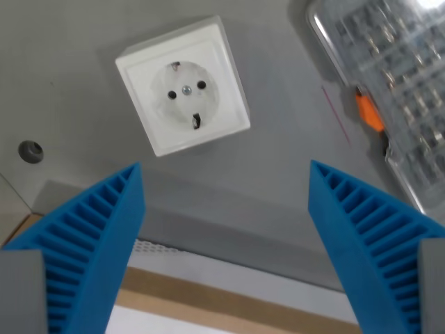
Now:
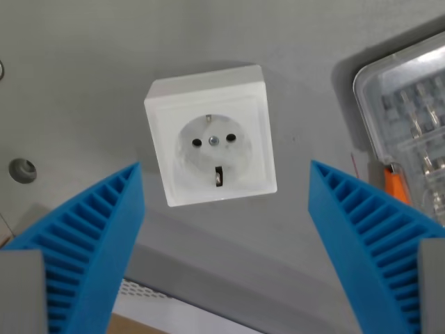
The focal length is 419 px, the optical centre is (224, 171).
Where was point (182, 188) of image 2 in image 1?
[164, 136]
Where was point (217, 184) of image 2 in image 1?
[194, 128]
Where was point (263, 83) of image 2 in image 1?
[216, 24]
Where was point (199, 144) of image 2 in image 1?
[175, 96]
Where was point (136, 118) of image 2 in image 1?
[119, 86]
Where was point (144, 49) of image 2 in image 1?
[113, 20]
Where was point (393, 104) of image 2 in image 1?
[347, 29]
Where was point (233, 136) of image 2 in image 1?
[203, 83]
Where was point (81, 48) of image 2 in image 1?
[58, 30]
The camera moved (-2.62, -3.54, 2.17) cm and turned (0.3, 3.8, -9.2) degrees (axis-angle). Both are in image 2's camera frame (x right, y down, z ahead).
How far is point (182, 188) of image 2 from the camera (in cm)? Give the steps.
Match in image 1: (164, 136)
Lens distortion: small
With the camera's turn undone = (164, 136) rotated by (-0.3, -3.8, 9.2) degrees = (142, 126)
Disparity in y = 126 - 188 = -62 px
Pixels from centre = 126 - 171 = -45 px
Depth = (focal length · move down - pixels from centre · move ahead) / disparity = (419 · (-3.54) - (-45) · 2.17) / (-62) = (-1483.26 - (-97.65)) / (-62) = -1385.61 / (-62) = 22.3 cm
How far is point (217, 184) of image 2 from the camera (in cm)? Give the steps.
Match in image 1: (194, 128)
Lens distortion: small
With the camera's turn undone = (194, 128) rotated by (-0.3, -3.8, 9.2) degrees = (173, 123)
Disparity in y = 123 - 184 = -61 px
Pixels from centre = 123 - 171 = -48 px
Depth = (focal length · move down - pixels from centre · move ahead) / disparity = (419 · (-3.54) - (-48) · 2.17) / (-61) = (-1483.26 - (-104.16)) / (-61) = -1379.1 / (-61) = 22.6 cm
